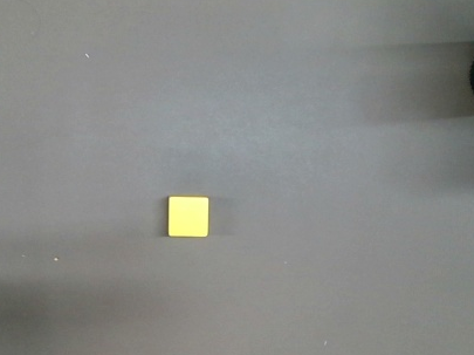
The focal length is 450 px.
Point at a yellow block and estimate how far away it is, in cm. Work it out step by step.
Location: (189, 216)
Opposite edges: (166, 216), (210, 216)
Size in pixels = 210 - 166 = 44 px
Actual size ≈ 5.4 cm
Depth = focal length · actual size / size in pixels = 450 · 5.4 / 44 = 55.2 cm
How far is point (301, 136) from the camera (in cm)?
60.6
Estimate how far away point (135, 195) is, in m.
0.612
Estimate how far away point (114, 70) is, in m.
0.597
